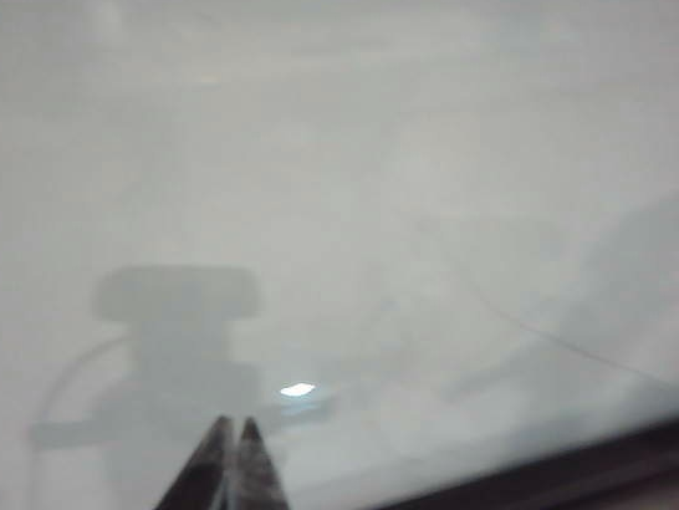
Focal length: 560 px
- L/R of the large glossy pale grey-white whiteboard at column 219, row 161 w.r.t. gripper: left
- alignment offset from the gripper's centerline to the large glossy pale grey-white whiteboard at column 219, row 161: left by 34 mm and down by 51 mm
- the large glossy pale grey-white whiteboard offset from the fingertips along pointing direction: 232 mm
